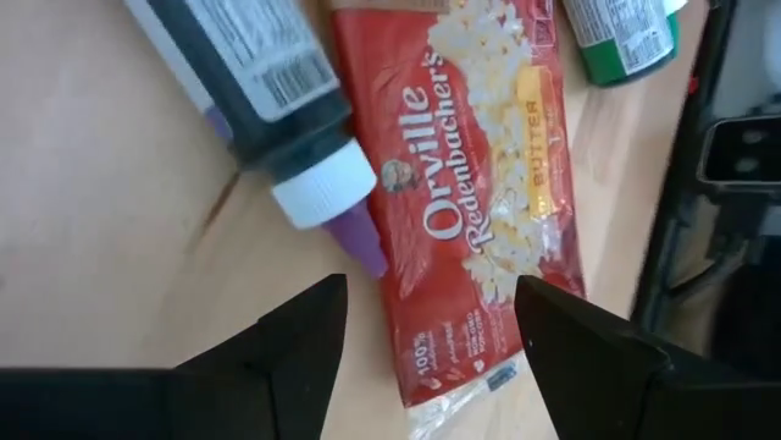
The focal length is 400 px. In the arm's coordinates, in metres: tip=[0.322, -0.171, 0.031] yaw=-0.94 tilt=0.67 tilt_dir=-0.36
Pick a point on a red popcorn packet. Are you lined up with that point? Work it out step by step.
Red popcorn packet: at (475, 209)
Spot straight below the gripper: (369, 279)
Error right in the image: about 0.042 m
Error up in the image: about 0.025 m
Image right, in the arm's axes = (cos(yaw), sin(yaw)) = (cos(-0.94), sin(-0.94)) = (0.590, -0.808)
Image up, in the arm's axes = (-sin(yaw), cos(yaw)) = (0.808, 0.590)
Move = error right * image right + error up * image up = 0.042 * (0.590, -0.808) + 0.025 * (0.808, 0.590) = (0.045, -0.019) m
Goal = tip + move = (0.322, -0.171) + (0.045, -0.019) = (0.367, -0.190) m
Length of the move = sqrt(0.045^2 + (-0.019)^2) = 0.049 m
Lined up (within 0.02 m)? 0.049 >= 0.02, so no
